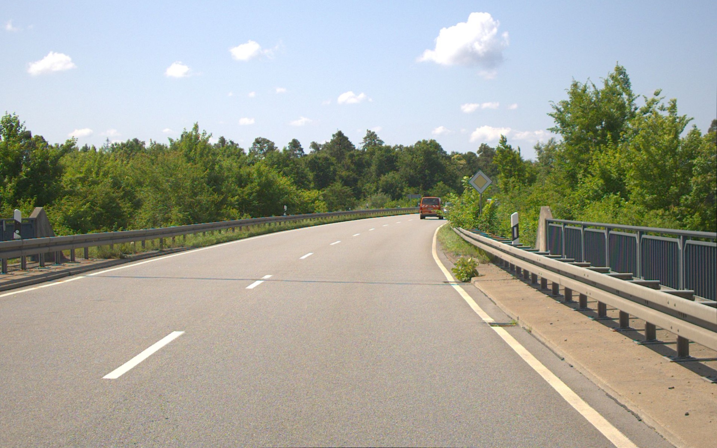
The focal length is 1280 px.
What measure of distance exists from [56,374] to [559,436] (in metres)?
4.93

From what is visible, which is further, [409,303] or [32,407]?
[409,303]

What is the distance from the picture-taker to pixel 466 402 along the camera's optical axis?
993 centimetres

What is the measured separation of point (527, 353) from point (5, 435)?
251 inches

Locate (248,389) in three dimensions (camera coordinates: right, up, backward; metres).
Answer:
(-0.88, -1.38, -10.46)

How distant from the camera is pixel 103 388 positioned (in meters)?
10.4

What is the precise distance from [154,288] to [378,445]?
15.1m

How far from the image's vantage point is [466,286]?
80.1 ft

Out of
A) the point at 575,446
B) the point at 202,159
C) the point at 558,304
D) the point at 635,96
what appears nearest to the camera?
the point at 575,446

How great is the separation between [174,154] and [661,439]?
61.0 metres

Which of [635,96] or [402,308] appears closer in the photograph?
[402,308]

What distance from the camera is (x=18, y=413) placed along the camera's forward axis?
9.09m

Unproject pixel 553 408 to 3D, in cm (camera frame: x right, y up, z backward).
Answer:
(149, -142, -966)

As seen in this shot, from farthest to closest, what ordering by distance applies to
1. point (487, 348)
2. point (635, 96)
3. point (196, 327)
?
point (635, 96), point (196, 327), point (487, 348)

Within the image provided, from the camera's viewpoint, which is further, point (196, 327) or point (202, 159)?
point (202, 159)

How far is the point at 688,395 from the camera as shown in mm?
9654

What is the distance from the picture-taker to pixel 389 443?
324 inches

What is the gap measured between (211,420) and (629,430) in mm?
2884

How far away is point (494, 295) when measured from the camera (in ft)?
70.7

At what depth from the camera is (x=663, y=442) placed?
827cm

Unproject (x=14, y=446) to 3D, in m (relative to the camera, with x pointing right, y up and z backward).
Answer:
(-2.11, -1.39, -7.89)

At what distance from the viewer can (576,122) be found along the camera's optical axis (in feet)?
152

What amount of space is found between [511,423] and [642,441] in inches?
39.2
